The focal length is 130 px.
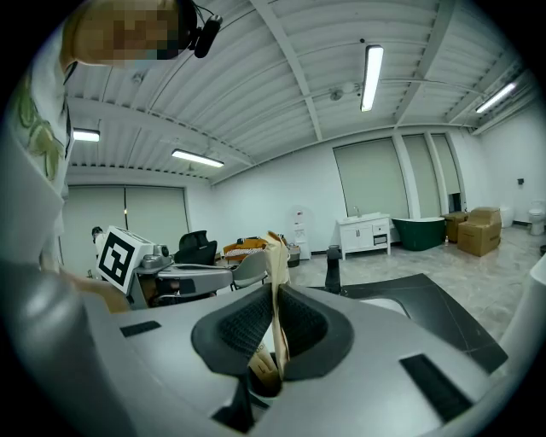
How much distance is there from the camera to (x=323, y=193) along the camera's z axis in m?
3.13

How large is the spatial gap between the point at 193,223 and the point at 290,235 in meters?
3.15

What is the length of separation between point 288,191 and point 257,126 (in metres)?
1.79

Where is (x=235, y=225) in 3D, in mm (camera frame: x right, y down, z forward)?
(-1335, 147, 4301)

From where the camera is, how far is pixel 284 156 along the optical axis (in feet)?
11.29

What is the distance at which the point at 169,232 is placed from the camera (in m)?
3.30

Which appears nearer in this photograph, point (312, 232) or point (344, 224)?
point (344, 224)

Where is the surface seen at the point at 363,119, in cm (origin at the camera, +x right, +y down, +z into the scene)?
(211.3, -242.0, 224.4)

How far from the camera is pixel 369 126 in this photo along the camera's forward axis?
2.28 meters

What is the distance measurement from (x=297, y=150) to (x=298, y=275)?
314.8 cm

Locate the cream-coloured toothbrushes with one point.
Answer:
(277, 265)

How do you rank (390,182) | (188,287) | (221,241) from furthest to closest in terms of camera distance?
(221,241), (390,182), (188,287)

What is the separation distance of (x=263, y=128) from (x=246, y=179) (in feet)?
5.99

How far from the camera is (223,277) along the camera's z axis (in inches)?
6.69

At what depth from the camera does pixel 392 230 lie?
238.8cm

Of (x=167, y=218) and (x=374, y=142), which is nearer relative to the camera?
(x=374, y=142)

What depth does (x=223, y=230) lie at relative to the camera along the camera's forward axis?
4543 mm

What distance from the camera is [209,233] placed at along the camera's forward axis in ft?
14.12
